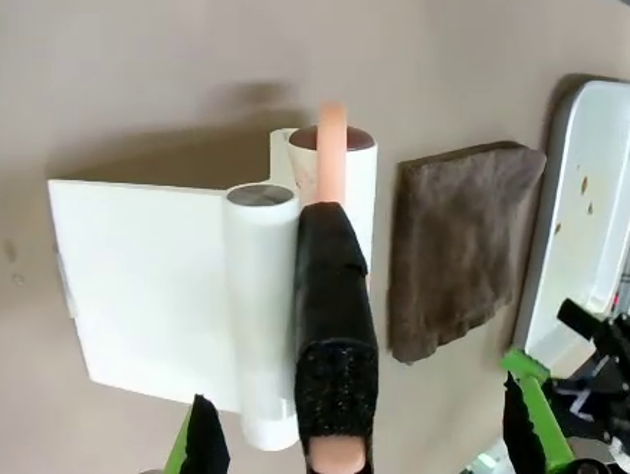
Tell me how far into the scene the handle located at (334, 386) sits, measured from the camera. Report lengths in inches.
4.6 in.

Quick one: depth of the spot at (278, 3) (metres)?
0.245 m.

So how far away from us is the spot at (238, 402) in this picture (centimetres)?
21.8 cm.

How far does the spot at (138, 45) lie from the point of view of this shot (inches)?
8.2 in.

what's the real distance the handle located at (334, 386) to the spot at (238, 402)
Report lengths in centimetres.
11.4 cm.

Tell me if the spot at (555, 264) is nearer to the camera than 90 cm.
Yes.

